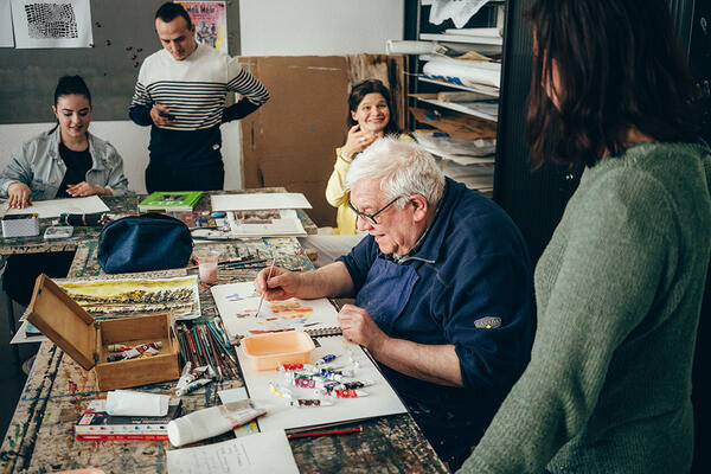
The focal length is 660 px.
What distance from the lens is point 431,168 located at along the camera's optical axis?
5.80ft

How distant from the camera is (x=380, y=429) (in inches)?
50.6

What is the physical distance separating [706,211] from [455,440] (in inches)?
37.0

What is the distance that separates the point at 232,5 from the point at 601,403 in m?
4.16

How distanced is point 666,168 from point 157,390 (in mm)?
1097

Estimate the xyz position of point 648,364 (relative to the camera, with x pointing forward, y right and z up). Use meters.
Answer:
(0.97, 0.43, -0.19)

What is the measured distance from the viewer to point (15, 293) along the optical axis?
3.05 meters

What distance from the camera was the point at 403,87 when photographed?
4887 millimetres

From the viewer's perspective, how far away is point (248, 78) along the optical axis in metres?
3.85

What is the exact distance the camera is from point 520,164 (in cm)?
301

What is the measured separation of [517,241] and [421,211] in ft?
0.85

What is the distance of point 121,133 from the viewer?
452cm

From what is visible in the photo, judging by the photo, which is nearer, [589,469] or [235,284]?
[589,469]

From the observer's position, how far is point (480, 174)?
361 cm

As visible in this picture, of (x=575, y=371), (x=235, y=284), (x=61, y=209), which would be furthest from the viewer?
(x=61, y=209)

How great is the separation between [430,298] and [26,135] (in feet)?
12.0

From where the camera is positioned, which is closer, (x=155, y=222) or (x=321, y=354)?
(x=321, y=354)

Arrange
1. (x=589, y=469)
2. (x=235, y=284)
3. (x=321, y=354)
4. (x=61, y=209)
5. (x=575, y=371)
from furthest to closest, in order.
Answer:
(x=61, y=209)
(x=235, y=284)
(x=321, y=354)
(x=589, y=469)
(x=575, y=371)

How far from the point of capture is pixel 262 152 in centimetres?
477

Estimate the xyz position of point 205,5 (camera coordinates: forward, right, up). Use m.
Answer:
(4.45, -1.02, 1.57)

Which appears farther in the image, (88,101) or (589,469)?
(88,101)

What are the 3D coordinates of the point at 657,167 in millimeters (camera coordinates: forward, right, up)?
(890, 410, 94)

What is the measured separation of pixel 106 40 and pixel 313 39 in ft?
4.62
